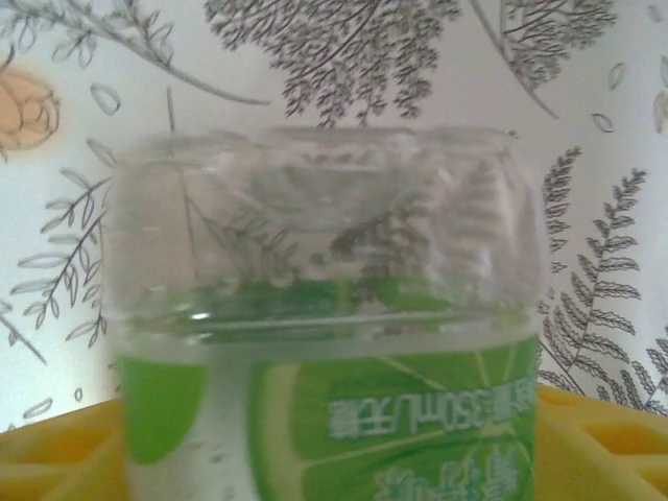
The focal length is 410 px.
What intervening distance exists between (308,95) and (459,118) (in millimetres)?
37

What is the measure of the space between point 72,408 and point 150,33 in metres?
0.087

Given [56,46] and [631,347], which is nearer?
[56,46]

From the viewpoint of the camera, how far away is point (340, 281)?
0.314 feet

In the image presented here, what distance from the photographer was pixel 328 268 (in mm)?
95

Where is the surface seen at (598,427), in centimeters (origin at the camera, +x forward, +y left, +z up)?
(7.0, -4.6, -3.1)

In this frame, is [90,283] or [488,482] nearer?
[488,482]

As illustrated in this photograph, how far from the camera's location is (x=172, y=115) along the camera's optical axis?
0.091 meters

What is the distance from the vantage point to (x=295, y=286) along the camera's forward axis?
94mm

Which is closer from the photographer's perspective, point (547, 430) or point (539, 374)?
point (547, 430)

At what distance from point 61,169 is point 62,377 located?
47 millimetres

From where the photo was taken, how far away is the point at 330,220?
0.094 metres

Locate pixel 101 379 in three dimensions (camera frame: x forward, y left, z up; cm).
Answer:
(9.4, 5.5, -3.0)

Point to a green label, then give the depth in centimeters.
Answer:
(355, 388), 5.5 centimeters

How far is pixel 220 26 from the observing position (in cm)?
9.1

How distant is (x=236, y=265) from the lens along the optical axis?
0.093 metres

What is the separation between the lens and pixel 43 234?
0.090 meters
